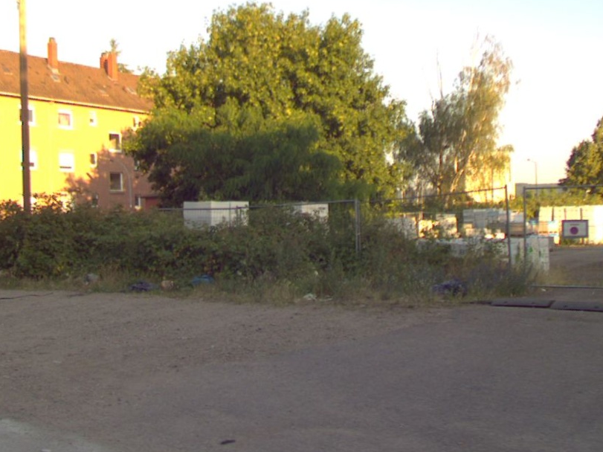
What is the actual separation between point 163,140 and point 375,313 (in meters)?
19.3

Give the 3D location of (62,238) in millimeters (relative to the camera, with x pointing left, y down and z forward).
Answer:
(6109, 310, 18486)

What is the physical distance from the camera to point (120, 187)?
4336 cm

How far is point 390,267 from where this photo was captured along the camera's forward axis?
13.9m

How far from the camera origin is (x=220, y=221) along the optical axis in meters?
17.5

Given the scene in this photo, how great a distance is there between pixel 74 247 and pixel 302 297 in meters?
8.40

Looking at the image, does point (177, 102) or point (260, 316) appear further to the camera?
point (177, 102)

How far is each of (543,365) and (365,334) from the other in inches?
92.1

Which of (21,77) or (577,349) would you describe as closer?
(577,349)

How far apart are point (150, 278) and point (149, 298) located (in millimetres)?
1251

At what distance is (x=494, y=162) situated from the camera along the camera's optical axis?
5161cm

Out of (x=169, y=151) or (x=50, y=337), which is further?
(x=169, y=151)

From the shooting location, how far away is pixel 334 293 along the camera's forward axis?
500 inches

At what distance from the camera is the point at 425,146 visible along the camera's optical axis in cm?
4700

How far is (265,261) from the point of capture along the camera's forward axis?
586 inches

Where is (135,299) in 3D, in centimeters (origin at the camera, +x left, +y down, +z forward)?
(299, 129, 1313)

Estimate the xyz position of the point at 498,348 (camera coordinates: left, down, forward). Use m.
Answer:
(-2.09, 1.27, 8.07)

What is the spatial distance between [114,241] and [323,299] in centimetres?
674

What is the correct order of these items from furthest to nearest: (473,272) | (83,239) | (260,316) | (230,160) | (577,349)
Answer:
(230,160) → (83,239) → (473,272) → (260,316) → (577,349)

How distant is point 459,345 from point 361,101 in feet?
87.0

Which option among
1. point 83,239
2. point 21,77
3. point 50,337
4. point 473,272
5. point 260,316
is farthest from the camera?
point 21,77

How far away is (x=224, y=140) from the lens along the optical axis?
24.0 metres

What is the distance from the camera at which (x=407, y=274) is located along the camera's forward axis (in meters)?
13.6
